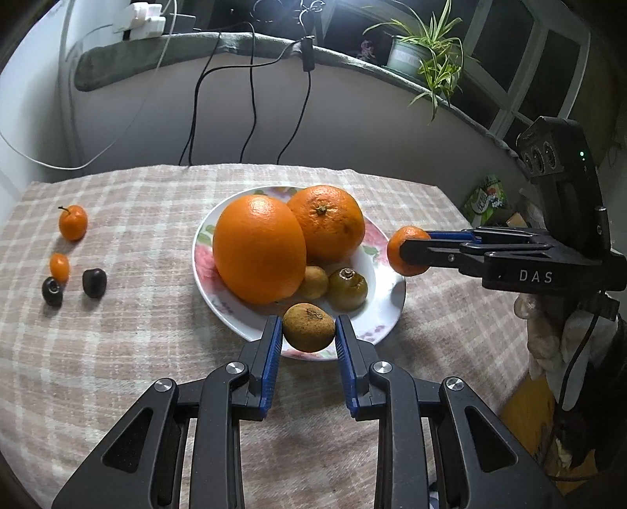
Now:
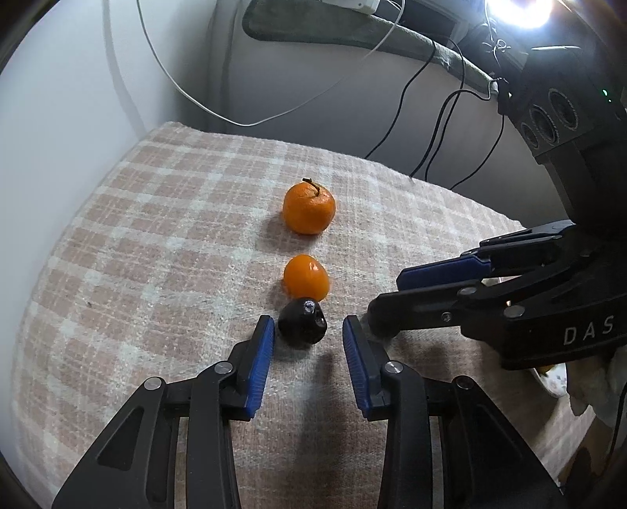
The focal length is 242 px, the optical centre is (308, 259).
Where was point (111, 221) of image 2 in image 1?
out of view
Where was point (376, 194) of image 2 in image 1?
[136, 193]
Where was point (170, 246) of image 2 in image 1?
[19, 267]
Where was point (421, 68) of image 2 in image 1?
[207, 63]
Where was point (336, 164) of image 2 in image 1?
[117, 180]
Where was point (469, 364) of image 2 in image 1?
[172, 317]
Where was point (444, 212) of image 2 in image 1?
[209, 185]
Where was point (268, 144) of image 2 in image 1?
[80, 181]
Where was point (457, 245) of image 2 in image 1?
[206, 211]
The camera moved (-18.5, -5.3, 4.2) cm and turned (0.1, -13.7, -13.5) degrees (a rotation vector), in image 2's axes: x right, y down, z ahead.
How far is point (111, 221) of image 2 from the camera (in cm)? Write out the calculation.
In image 1: out of view, so can't triangulate
Depth ≈ 13.4 cm
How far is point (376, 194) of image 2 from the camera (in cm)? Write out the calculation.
In image 1: (136, 193)
Lens distortion: too large to triangulate
Depth ≈ 21.9 cm
